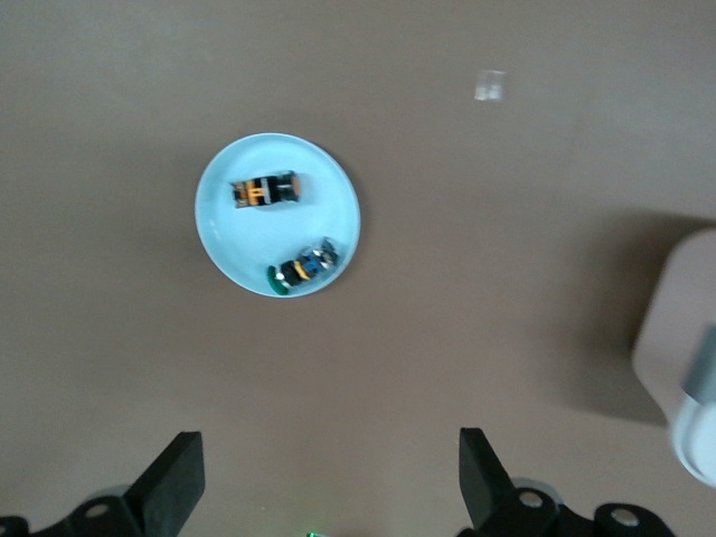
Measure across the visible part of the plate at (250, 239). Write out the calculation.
True size: about 18.9 cm
Edges: (195, 215), (359, 215)
Size in the image = 359 - 195 = 164 px
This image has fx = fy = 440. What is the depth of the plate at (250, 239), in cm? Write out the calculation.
Depth = focal length * true size / size in the image = 440 * 18.9 / 164 = 50.7 cm
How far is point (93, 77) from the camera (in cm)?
47.3
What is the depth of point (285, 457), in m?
0.604
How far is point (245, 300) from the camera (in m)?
0.537
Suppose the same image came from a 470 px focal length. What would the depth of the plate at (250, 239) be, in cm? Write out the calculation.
Depth = focal length * true size / size in the image = 470 * 18.9 / 164 = 54.2 cm
